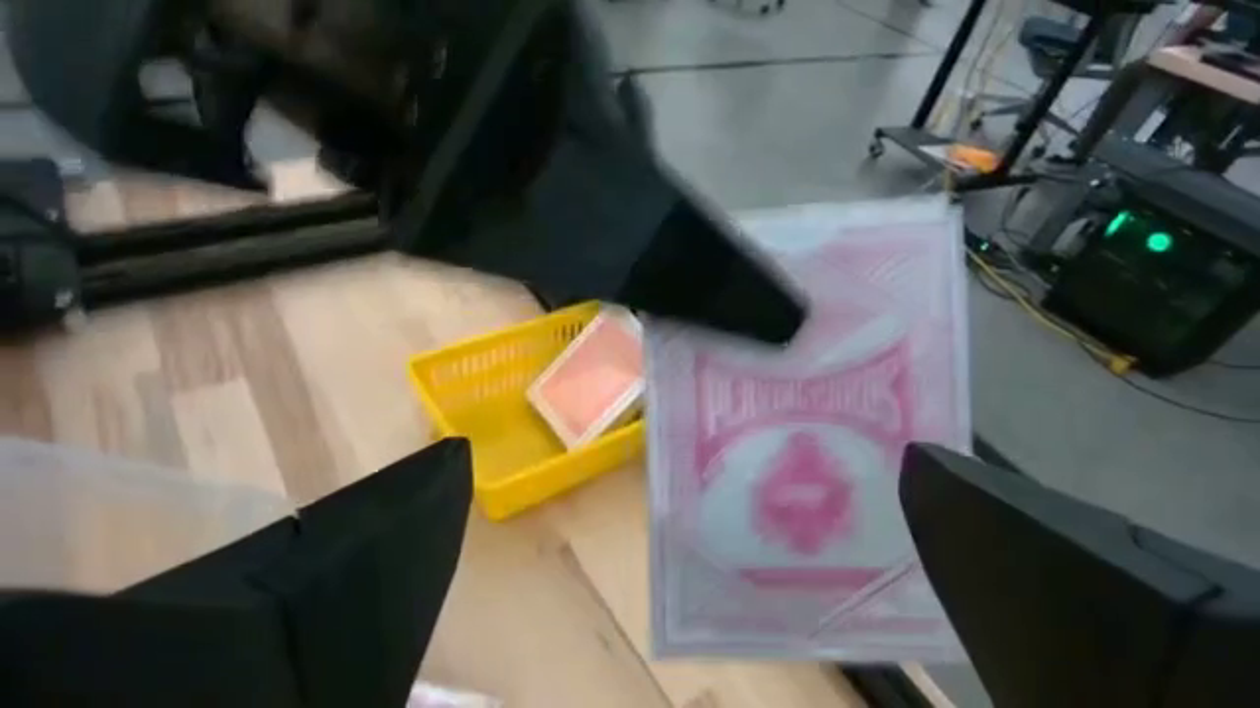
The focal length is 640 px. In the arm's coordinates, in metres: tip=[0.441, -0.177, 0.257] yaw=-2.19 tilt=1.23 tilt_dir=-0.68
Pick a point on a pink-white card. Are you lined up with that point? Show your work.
Pink-white card: pixel (790, 581)
Spot straight below the gripper: (652, 575)
Offset right in the picture ≈ 0.027 m
Offset up in the picture ≈ -0.002 m
Picture right, in the arm's axes = (cos(yaw), sin(yaw)) = (cos(-2.19), sin(-2.19)) = (-0.580, -0.814)
Picture up, in the arm's axes = (-sin(yaw), cos(yaw)) = (0.814, -0.580)
Move = offset right · picture right + offset up · picture up = 0.027 · (-0.580, -0.814) + (-0.002) · (0.814, -0.580) = (-0.017, -0.021) m
Target = tip + move = (0.441, -0.177) + (-0.017, -0.021) = (0.424, -0.198) m
Distance to move = √((-0.017)² + (-0.021)²) = 0.027 m
Lined up (within 0.02 m)? 0.027 ≥ 0.02, so no
